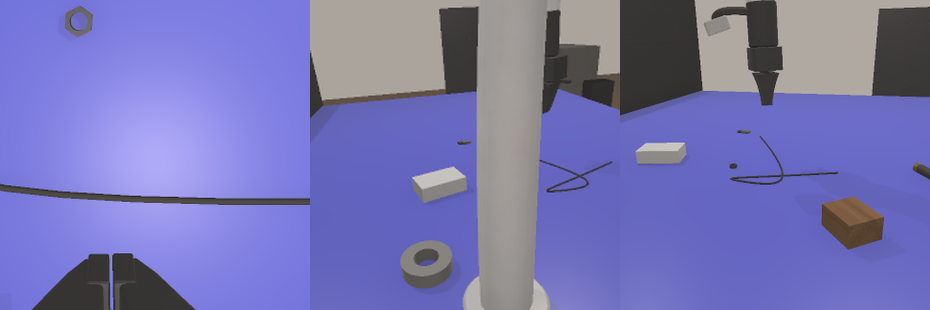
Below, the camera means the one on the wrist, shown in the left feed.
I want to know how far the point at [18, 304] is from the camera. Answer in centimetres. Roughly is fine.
28 cm or so.
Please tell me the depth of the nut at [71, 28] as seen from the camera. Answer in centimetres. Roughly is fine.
23 cm from the camera.
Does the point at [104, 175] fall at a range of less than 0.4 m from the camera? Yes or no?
Yes.
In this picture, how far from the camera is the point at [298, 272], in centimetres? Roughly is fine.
About 29 cm from the camera.
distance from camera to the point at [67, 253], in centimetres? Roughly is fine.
28 cm.
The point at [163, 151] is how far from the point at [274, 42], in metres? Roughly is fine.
Close to 0.08 m.
